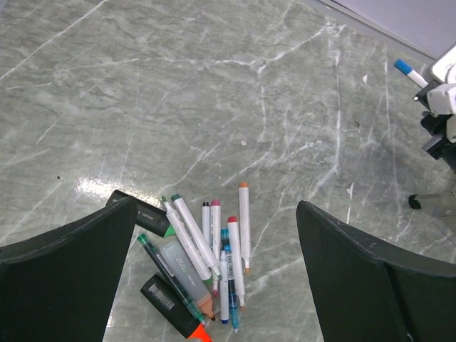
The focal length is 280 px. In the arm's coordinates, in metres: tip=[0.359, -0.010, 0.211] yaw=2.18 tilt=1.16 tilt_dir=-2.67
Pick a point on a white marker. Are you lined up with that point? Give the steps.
White marker: at (176, 222)
Going straight down, the gripper lands at: (176, 226)
Error right in the picture ≈ 0.000 m
Error up in the picture ≈ 0.004 m
Picture right, in the arm's axes = (cos(yaw), sin(yaw)) = (cos(2.18), sin(2.18)) = (-0.572, 0.820)
Picture up, in the arm's axes = (-sin(yaw), cos(yaw)) = (-0.820, -0.572)
Move = error right × picture right + error up × picture up = 0.000 × (-0.572, 0.820) + 0.004 × (-0.820, -0.572) = (-0.003, -0.002) m
New position = tip + move = (0.359, -0.010) + (-0.003, -0.002) = (0.356, -0.012) m
Distance to move = √((-0.003)² + (-0.002)²) = 0.004 m
Lined up (within 0.02 m)? 0.004 < 0.02, so yes
